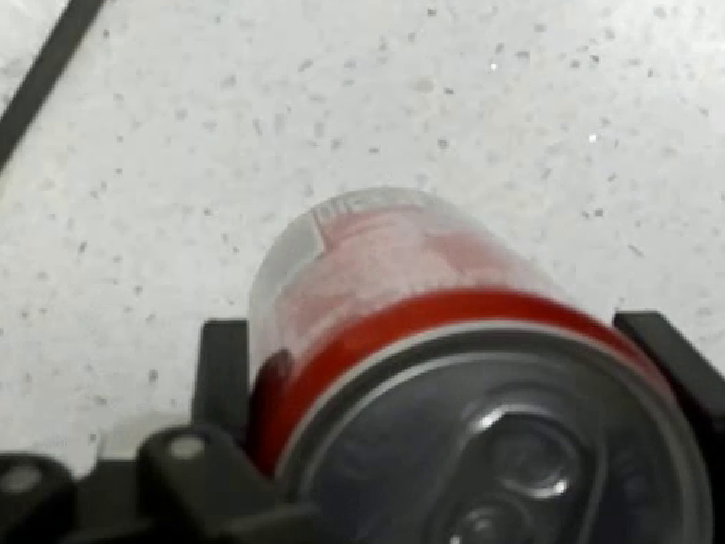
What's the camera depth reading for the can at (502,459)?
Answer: 14.0 cm.
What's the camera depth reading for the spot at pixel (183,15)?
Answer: 25.3 cm.
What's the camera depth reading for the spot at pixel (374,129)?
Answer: 26.2 cm.
